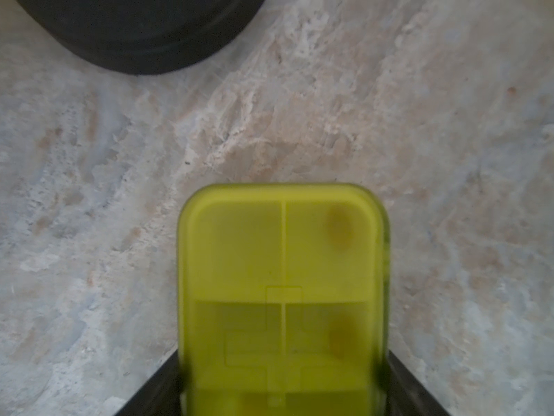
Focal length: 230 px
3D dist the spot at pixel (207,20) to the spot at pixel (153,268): 94 millimeters
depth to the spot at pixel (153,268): 101 millimeters
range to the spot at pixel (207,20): 90 millimeters
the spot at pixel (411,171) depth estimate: 97 millimeters
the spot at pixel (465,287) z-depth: 95 millimeters
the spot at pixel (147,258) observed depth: 101 millimeters
